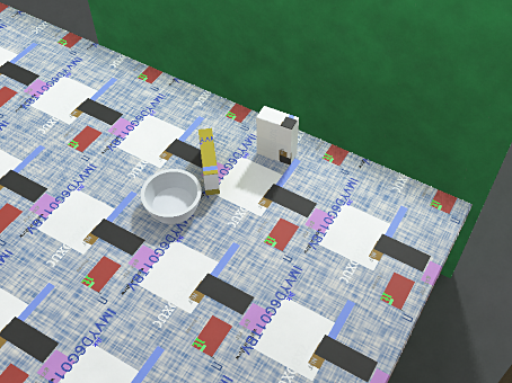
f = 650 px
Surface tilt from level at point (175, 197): 0°
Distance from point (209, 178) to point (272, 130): 10.7 centimetres
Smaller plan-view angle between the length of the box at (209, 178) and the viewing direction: 7°
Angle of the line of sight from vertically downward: 37°
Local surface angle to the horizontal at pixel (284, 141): 90°
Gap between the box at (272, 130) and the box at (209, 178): 5.9 centimetres
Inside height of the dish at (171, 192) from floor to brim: 2.5 centimetres
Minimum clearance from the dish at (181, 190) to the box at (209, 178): 0.6 centimetres
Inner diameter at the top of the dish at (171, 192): 6.9 centimetres
